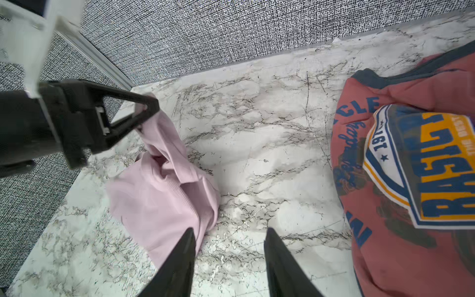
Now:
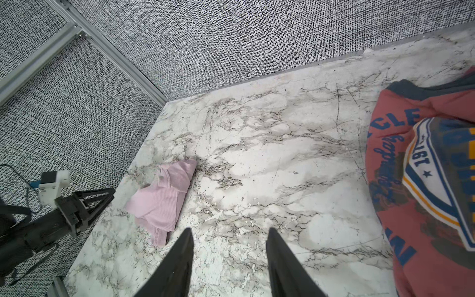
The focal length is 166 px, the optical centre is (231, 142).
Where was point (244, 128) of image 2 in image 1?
[216, 116]
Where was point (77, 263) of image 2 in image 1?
[23, 272]
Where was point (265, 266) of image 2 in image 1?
[234, 256]
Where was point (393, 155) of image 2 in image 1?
[355, 140]
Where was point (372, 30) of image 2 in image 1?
[341, 20]
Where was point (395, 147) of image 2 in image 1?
[357, 133]
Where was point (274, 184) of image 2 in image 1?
[245, 173]
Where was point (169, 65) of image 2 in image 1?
[133, 44]
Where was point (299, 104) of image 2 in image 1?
[271, 91]
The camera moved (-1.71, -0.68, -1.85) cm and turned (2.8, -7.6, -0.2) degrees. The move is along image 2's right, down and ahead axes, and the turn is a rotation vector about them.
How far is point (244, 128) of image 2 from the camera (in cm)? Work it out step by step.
Same point in image 1: (216, 116)
Lens distortion: small
Corrected for the turn = (216, 116) rotated by (-2.8, 7.6, 0.2) degrees = (238, 124)
Parallax in x = 238 − 244 = -6 px, too small to triangulate
Depth by eye ≈ 44.2 cm
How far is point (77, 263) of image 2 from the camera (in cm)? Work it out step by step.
Same point in image 1: (23, 272)
Lens distortion: small, but non-square pixels can throw off triangulation
Depth by eye ≈ 52.7 cm
